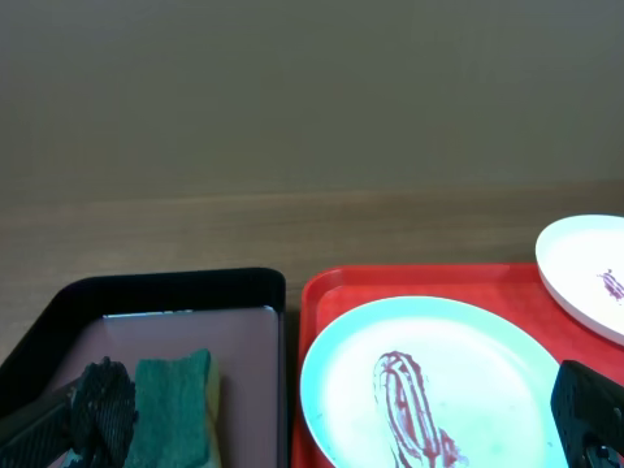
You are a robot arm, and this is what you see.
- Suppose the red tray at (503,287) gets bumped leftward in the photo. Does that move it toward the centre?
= yes
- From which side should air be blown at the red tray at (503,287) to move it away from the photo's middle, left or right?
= left
